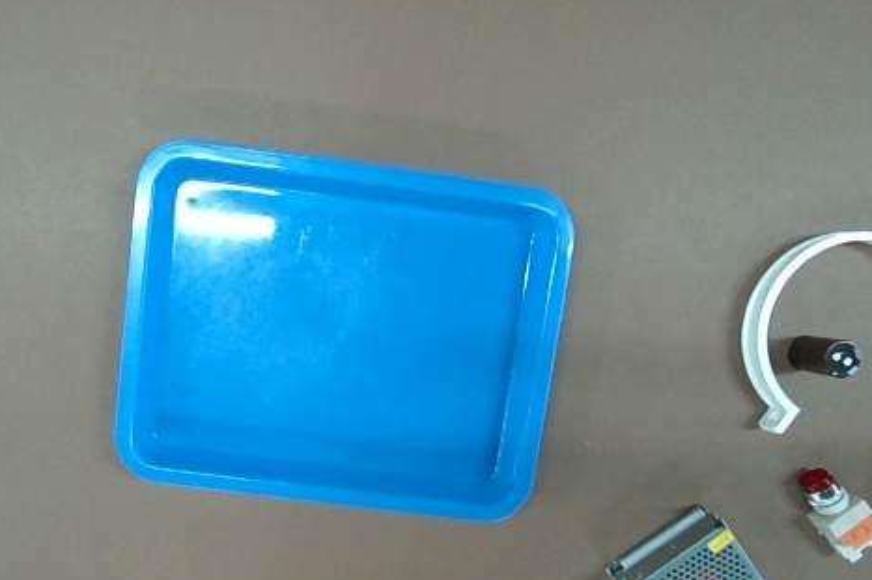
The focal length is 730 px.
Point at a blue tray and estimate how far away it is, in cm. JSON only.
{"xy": [340, 332], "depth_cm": 58.4}
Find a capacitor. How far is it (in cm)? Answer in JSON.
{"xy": [824, 357], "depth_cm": 55.6}
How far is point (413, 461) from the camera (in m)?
0.600
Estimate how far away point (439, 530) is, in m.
0.610
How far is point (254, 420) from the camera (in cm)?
59.1
